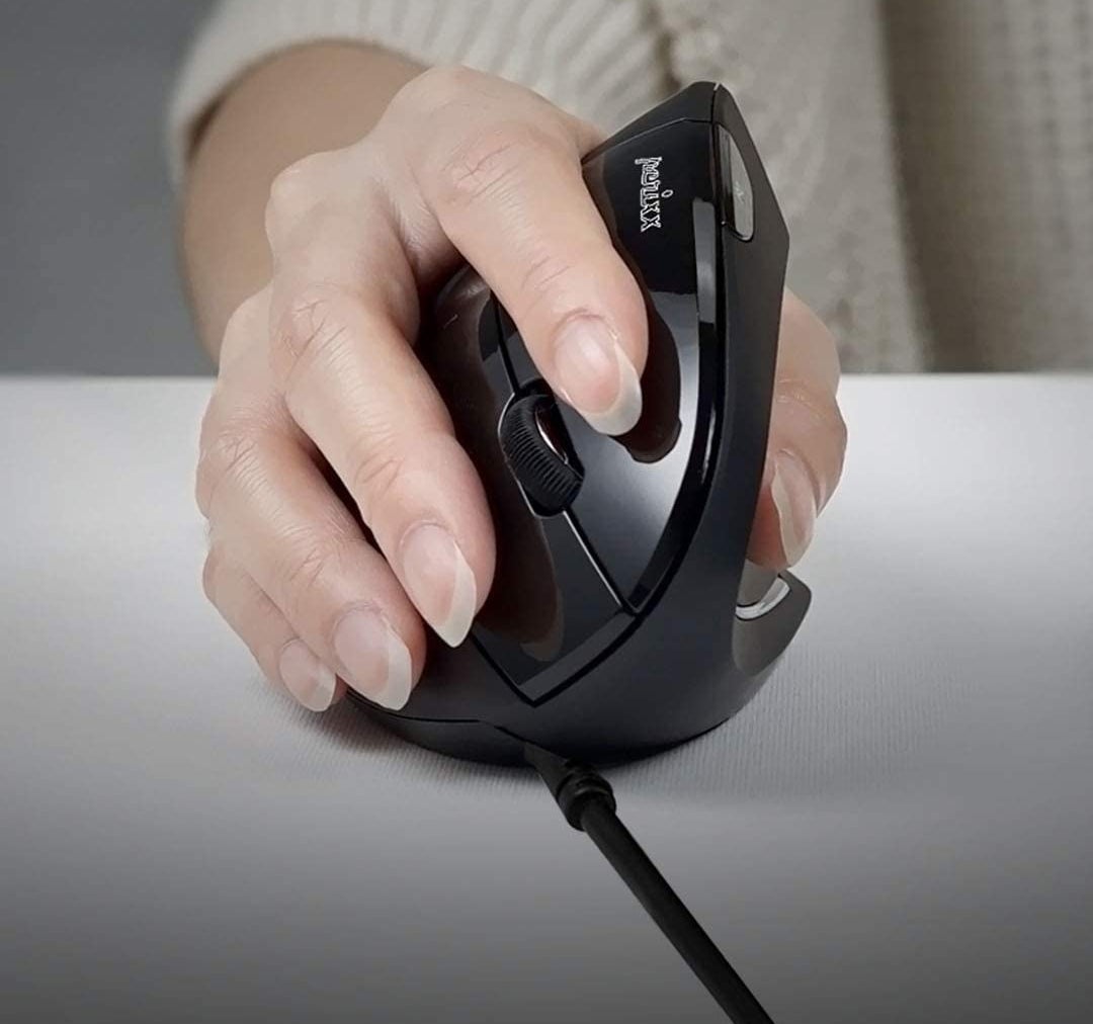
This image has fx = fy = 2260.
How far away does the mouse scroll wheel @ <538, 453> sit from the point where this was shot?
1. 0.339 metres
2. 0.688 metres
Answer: 1
